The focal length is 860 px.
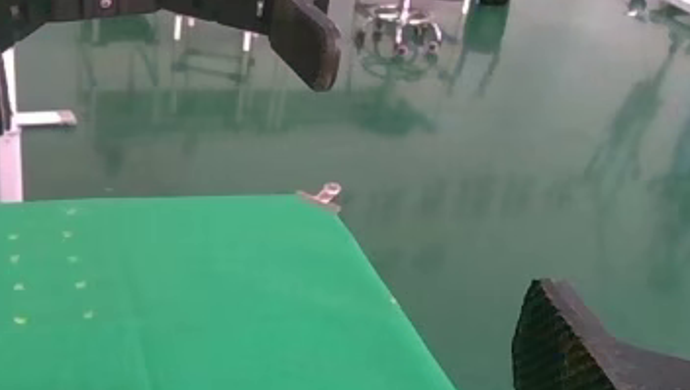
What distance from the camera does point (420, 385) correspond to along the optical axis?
1026 mm

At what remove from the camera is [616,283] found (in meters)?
2.570

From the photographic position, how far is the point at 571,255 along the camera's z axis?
2.664 m

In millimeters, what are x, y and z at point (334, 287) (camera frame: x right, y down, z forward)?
(-19, 128, 1193)

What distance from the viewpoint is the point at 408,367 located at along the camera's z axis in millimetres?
1054

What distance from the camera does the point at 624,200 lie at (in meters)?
3.007

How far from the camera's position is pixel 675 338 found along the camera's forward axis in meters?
2.379

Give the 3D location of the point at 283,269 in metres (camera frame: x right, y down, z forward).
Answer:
(-0.091, 0.107, 1.219)

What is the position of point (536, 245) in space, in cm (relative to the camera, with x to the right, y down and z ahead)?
(55.6, 15.8, 268.9)

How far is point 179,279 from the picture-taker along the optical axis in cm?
117.5

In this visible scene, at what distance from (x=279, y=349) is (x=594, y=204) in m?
2.091

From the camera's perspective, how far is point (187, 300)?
113.3 cm

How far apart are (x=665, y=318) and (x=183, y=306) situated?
170.6 cm

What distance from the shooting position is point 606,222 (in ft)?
9.428
